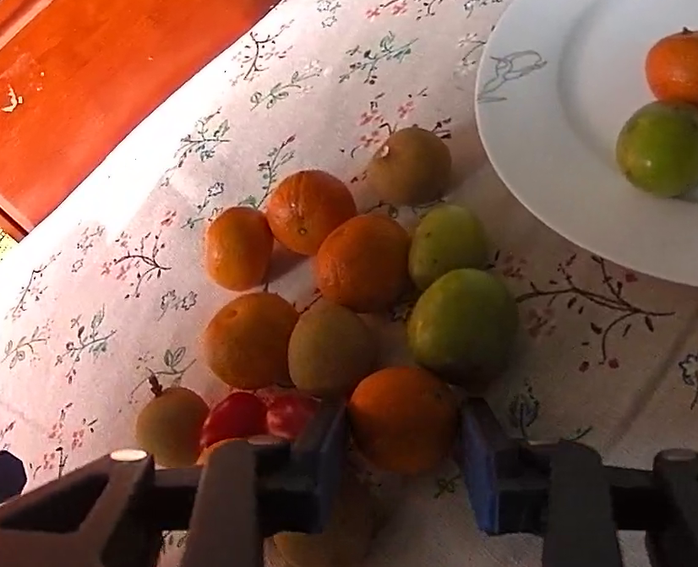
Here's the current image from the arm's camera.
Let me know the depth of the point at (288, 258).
246 mm

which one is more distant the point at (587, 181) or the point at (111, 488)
The point at (587, 181)

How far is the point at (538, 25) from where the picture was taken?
234 mm

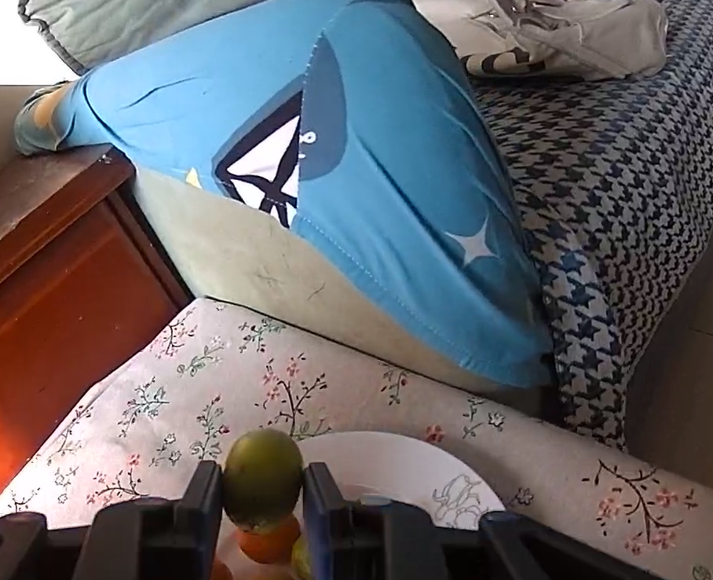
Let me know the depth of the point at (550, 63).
441 mm

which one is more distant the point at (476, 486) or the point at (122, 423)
The point at (122, 423)

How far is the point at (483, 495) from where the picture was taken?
256 mm

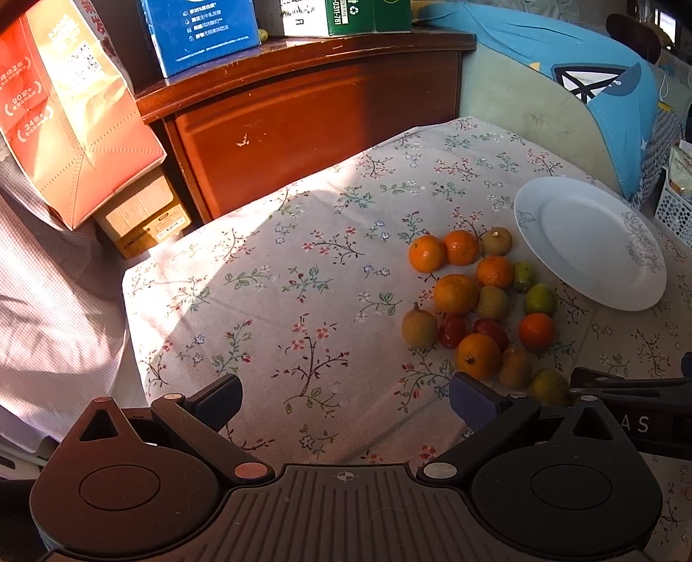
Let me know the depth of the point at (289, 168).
378 mm

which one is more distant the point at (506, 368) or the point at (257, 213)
The point at (257, 213)

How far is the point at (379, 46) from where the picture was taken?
305 mm

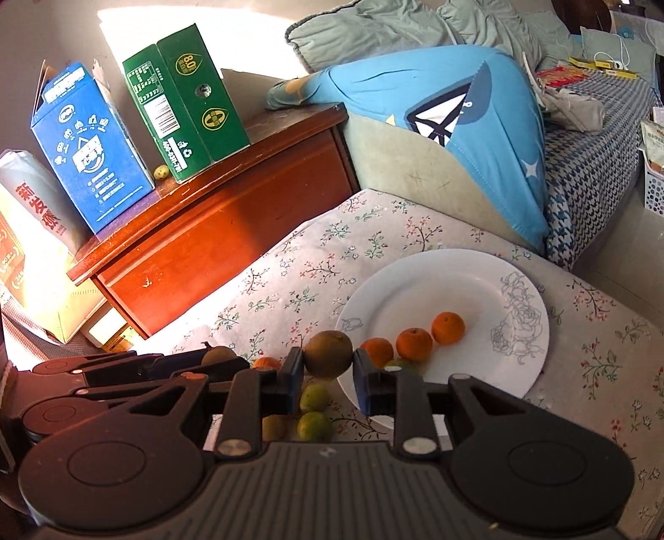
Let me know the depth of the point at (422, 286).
325 mm

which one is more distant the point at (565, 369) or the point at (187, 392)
The point at (565, 369)

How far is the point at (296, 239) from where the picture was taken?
489 mm

